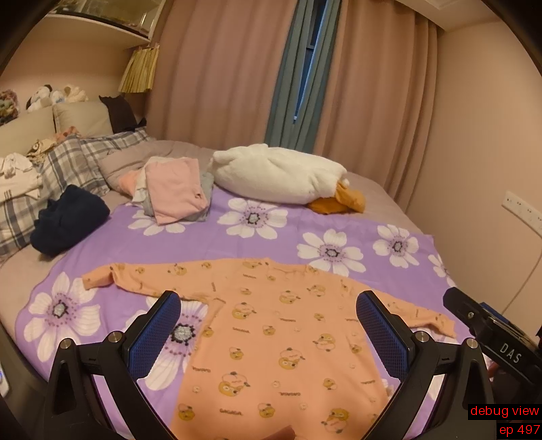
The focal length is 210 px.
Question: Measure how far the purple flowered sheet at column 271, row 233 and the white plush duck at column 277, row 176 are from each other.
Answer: 20.0 cm

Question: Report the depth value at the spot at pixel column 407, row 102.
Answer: 104.4 cm

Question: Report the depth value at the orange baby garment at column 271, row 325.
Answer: 36.4 cm

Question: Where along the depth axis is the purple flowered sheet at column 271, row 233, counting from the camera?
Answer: 68.0 cm

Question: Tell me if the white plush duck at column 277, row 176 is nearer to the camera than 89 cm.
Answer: Yes

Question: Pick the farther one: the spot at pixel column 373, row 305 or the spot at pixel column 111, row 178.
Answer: The spot at pixel column 111, row 178

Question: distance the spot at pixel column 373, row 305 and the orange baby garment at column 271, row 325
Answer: 31.0 cm

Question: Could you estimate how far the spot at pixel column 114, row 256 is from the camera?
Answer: 43.4 cm

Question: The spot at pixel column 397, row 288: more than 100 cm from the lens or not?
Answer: No

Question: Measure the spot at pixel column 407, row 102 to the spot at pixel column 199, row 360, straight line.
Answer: 174.6 cm

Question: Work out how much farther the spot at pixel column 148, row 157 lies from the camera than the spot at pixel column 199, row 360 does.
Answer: 69.6 cm

